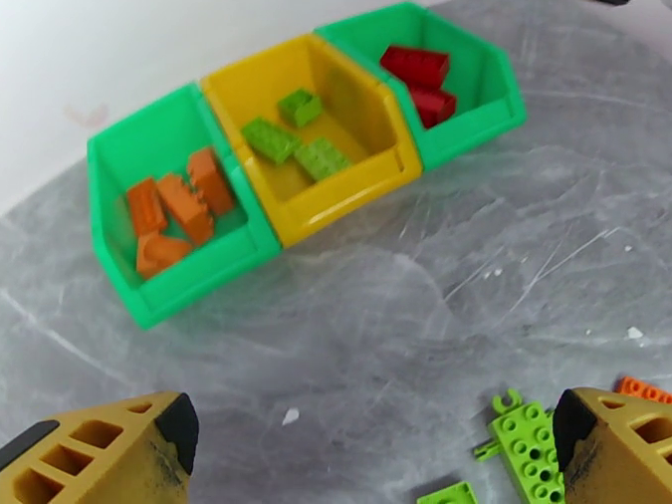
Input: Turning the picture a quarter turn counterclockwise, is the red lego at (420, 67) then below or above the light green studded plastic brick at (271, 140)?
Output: above
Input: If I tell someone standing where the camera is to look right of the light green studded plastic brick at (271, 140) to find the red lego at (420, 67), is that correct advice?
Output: yes
